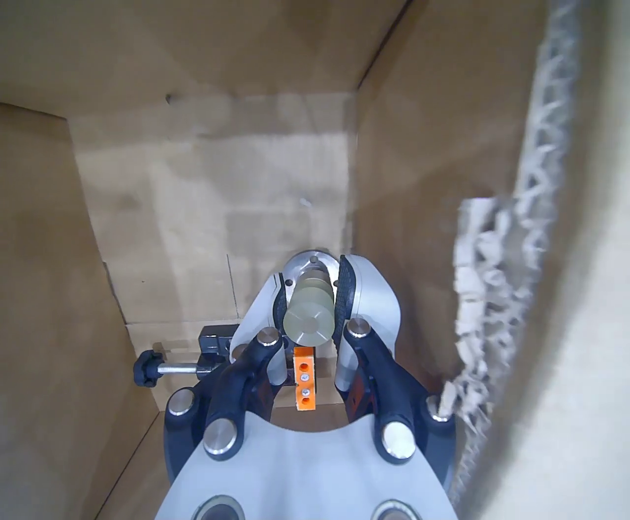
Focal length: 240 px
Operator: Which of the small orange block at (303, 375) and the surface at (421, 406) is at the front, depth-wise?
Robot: The surface at (421, 406), I think.
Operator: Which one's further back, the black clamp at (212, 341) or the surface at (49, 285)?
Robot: The black clamp at (212, 341) is deeper.
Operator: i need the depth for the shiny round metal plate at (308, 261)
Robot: Maybe 0.206 m.
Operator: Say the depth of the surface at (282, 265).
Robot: It's roughly 0.216 m from the lens.
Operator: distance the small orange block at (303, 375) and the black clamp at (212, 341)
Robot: About 0.089 m apart.
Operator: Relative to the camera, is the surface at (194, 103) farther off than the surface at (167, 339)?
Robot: No
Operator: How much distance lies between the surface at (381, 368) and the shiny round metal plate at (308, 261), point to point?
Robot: Best guess: 0.137 m.
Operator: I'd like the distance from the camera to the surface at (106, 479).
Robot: Depth: 0.188 m.
